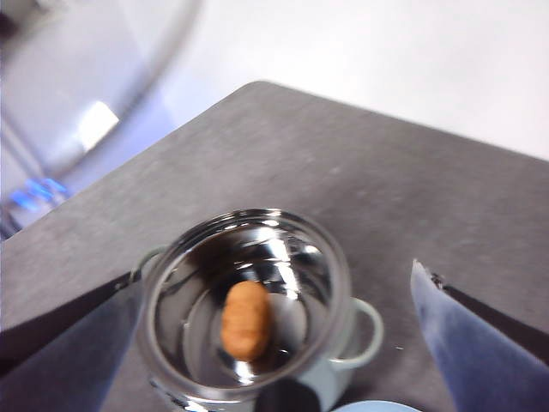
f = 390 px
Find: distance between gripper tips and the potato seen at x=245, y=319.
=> Distance from the claw tips to the potato seen at x=245, y=319 is estimated at 316 mm.
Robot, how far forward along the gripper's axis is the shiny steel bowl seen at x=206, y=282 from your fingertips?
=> The remaining forward travel before the fingers are even with the shiny steel bowl seen at x=206, y=282 is 334 mm.
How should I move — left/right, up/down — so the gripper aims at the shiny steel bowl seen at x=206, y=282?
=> The end effector points straight at the shiny steel bowl seen at x=206, y=282 after shifting 101 mm left and 215 mm down.
